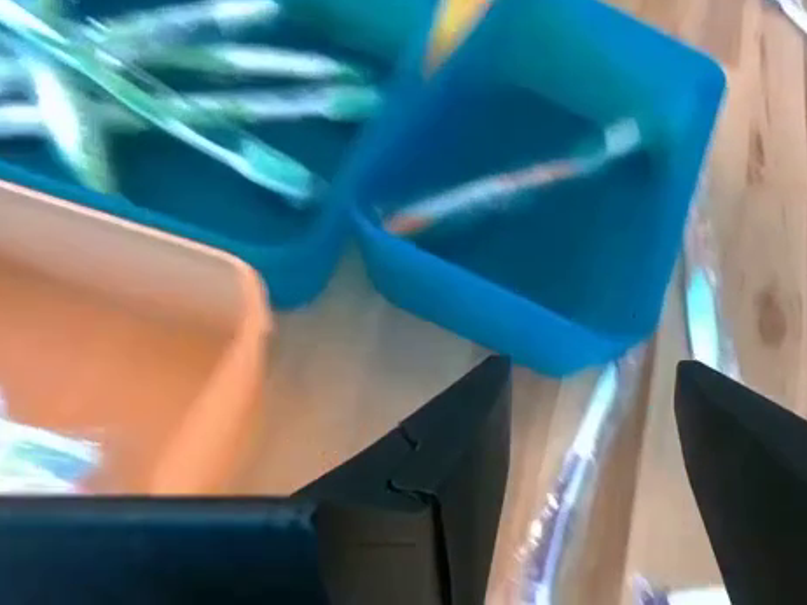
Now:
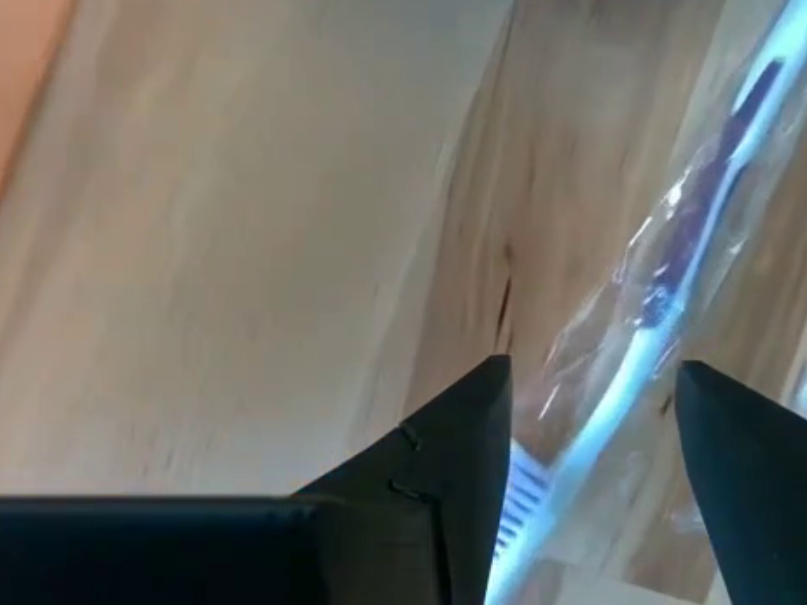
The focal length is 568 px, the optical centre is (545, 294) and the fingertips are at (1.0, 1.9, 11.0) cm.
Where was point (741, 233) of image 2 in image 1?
[574, 545]
